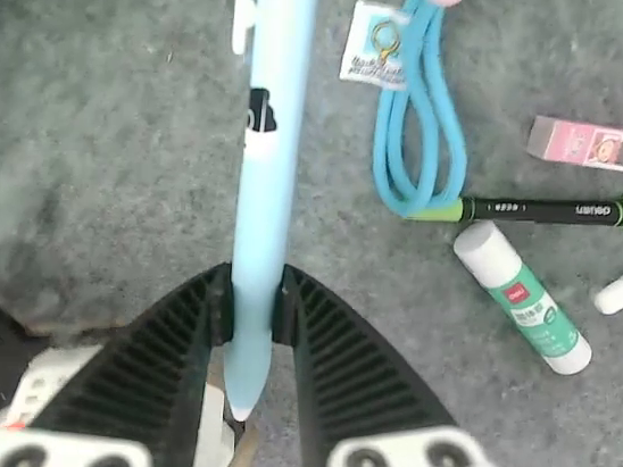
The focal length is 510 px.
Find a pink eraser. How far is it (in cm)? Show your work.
Location: (587, 144)
Edge pixels: (584, 166), (590, 124)
Size in pixels = √((590 − 584)² + (166 − 124)²) = 42 px
Real size ≈ 1.7 cm
Distance from the camera = focal length × real size ÷ size in pixels = 510 × 1.7 ÷ 42 = 20.6 cm
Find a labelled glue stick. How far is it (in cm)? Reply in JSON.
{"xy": [520, 300], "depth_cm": 22.0}
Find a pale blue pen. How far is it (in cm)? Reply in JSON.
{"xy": [274, 132], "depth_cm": 11.1}
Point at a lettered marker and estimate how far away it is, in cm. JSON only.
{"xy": [546, 209], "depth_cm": 21.9}
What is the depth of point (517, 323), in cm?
23.0
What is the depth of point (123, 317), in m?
0.23
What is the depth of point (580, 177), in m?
0.23
